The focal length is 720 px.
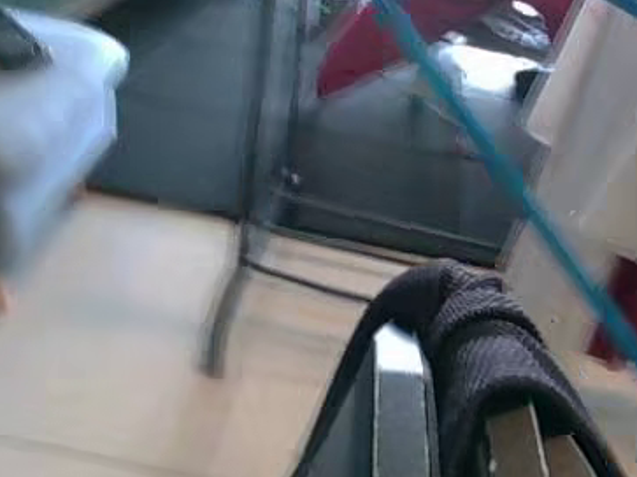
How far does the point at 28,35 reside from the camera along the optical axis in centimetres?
112.9

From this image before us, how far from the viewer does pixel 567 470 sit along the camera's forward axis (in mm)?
67

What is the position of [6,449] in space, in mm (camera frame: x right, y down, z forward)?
(-408, 278, 985)

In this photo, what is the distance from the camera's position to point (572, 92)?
2.939 feet

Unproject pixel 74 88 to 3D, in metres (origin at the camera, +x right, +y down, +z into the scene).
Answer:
(-0.386, -0.239, 1.183)

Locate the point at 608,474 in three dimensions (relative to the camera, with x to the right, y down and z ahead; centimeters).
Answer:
(2.9, 2.4, 6.9)

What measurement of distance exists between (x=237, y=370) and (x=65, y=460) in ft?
0.908

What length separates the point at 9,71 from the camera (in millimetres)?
1094

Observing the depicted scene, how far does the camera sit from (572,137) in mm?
904

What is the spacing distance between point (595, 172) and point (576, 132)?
0.190ft

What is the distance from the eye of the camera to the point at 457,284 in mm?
110

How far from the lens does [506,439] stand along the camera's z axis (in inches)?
2.91

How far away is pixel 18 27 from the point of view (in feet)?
3.784

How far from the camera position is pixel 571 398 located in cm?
7.9
